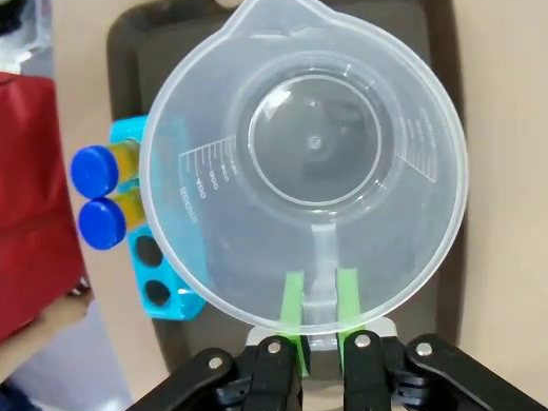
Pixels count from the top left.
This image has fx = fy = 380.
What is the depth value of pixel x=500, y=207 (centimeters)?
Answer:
Approx. 28.9 cm
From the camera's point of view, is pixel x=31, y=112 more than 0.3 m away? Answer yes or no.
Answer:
Yes
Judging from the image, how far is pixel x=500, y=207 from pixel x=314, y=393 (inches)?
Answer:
Approx. 10.2 in
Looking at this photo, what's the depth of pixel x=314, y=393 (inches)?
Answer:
Approx. 14.4 in
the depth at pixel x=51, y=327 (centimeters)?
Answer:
Approx. 53.4 cm
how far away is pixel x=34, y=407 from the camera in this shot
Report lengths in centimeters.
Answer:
Approx. 203.4 cm
